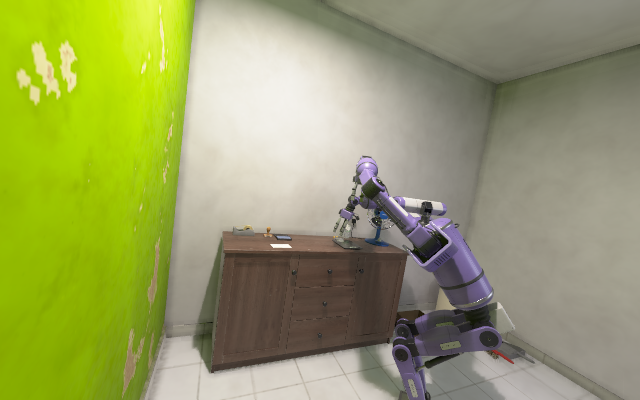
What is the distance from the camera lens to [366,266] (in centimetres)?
182.6

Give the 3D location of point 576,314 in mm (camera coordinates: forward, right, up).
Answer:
(1938, 2046, -913)

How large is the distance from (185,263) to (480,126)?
314.8 centimetres

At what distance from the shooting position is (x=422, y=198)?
2.497 metres

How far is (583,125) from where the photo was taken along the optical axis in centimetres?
201.4

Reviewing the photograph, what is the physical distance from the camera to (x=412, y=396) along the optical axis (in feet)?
4.090

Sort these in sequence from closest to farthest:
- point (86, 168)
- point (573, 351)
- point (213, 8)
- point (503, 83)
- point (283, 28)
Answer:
point (86, 168) → point (213, 8) → point (283, 28) → point (573, 351) → point (503, 83)

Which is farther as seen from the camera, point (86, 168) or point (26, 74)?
point (86, 168)

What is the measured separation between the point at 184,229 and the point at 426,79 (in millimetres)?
2457

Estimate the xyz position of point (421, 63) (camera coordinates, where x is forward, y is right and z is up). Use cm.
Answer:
(226.4, 94.6, 127.2)

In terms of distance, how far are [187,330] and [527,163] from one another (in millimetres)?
3303

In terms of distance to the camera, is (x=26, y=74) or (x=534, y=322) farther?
(x=534, y=322)

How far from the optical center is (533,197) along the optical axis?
7.476 ft

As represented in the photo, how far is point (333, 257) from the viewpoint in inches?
66.75

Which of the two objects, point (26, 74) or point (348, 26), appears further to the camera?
point (348, 26)

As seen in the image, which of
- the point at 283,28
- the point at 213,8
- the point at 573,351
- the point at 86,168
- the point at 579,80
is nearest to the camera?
the point at 86,168

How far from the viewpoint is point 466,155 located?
2.655 meters

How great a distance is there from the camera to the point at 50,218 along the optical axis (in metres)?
0.388

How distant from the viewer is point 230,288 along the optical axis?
145.1 centimetres

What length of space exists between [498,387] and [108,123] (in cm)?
260.0

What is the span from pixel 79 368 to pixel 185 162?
51.97 inches

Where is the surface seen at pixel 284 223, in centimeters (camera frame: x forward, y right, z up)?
(196.6, -28.7, -19.0)

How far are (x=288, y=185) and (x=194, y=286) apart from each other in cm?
101.1
